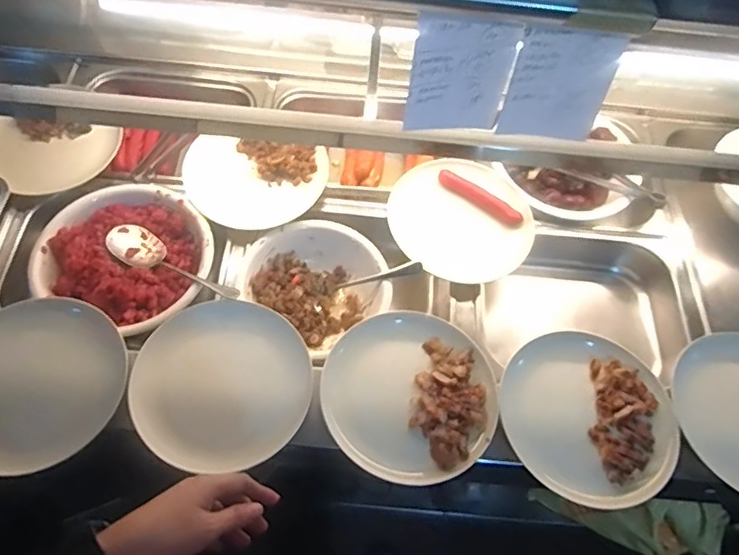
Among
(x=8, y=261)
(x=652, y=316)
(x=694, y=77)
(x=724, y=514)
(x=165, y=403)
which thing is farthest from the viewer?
(x=724, y=514)

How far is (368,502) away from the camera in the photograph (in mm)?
1327

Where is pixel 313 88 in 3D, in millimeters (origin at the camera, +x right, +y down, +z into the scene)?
(-103, -342, 1010)

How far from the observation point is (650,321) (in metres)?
0.87

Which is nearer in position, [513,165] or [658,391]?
[658,391]

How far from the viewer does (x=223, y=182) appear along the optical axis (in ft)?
2.86

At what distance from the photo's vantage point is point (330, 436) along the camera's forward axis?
67.2 centimetres

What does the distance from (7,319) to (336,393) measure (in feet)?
1.37

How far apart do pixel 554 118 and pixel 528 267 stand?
427mm

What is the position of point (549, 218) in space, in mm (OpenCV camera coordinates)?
(290, -95, 917)

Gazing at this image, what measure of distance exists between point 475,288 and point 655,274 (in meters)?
0.28

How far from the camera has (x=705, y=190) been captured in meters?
1.05

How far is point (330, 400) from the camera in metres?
0.69

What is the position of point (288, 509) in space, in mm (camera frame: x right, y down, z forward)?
(-155, 440, 1053)

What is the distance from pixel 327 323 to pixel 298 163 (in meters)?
0.26

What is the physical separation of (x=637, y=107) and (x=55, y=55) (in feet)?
3.44

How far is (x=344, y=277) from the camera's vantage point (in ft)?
2.85

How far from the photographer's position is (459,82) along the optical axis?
19.57 inches

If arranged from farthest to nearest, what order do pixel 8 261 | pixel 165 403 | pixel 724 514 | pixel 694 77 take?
pixel 724 514
pixel 694 77
pixel 8 261
pixel 165 403

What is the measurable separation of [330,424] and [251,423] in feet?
0.36

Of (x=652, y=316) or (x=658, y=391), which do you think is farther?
(x=652, y=316)

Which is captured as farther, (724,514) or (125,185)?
(724,514)

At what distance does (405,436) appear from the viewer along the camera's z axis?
692 millimetres
